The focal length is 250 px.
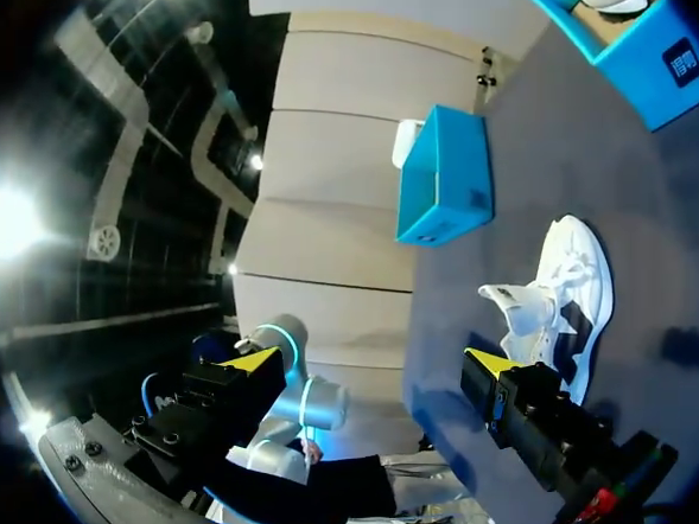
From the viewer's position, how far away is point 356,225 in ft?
6.537

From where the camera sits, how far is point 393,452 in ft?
6.008

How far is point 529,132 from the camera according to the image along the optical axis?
1.115 feet

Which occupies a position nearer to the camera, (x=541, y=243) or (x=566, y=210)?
(x=566, y=210)

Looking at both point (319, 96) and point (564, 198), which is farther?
point (319, 96)

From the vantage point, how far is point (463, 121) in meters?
0.515

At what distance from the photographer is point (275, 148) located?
6.387ft

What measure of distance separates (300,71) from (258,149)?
4324 mm

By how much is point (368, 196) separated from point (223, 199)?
192.28 inches

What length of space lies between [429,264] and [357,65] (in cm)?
187.1

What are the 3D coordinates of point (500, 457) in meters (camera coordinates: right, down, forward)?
(0.270, 0.371, 0.295)

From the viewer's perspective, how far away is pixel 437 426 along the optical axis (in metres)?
0.590

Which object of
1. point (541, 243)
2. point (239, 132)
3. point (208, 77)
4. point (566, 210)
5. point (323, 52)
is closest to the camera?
point (566, 210)

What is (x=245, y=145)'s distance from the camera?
5.332m

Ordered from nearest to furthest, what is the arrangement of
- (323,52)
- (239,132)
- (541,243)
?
(541,243), (323,52), (239,132)

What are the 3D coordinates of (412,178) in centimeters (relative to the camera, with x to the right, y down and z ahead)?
(22.6, -30.8, 86.0)

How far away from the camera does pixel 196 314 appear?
534.3cm

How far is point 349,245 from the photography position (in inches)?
75.28

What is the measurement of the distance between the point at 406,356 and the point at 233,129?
6.111 meters

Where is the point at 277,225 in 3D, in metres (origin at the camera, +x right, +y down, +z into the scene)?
(-0.584, -0.288, 1.939)

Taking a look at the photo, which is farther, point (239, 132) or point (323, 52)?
point (239, 132)

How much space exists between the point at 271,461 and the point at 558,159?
2.562ft

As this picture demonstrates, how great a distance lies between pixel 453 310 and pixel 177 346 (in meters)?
6.134
